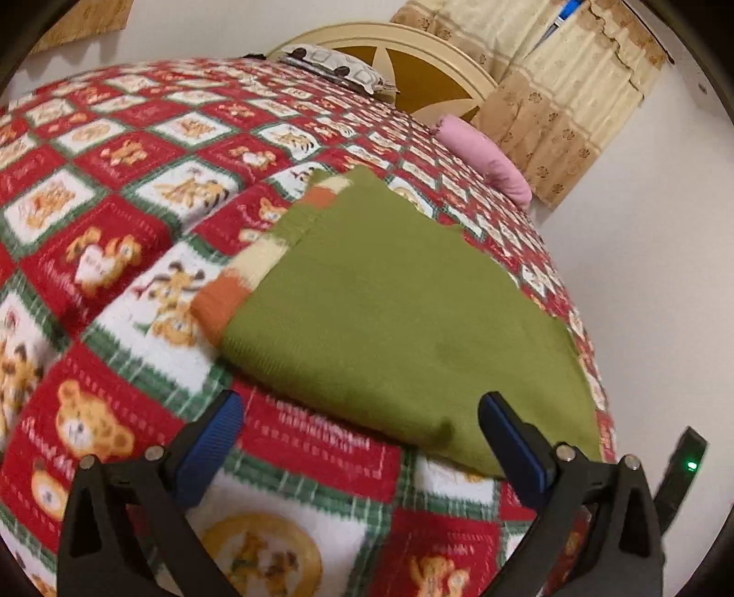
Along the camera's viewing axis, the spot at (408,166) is 0.434 m out.
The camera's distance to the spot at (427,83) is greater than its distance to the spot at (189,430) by 1.007 m.
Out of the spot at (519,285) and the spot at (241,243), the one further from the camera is the spot at (519,285).
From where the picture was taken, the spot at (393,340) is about 0.132 m away.
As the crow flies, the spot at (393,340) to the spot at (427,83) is 1.580 m.
